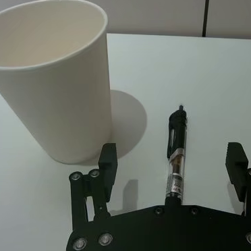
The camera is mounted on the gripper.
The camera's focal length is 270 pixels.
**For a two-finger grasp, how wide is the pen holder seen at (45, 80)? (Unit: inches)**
3.1

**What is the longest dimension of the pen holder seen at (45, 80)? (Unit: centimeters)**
11.8

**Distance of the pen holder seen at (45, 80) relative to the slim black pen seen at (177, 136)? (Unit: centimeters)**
12.3

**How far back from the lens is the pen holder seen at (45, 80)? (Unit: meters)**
0.148

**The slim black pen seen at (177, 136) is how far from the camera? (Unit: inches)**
9.1

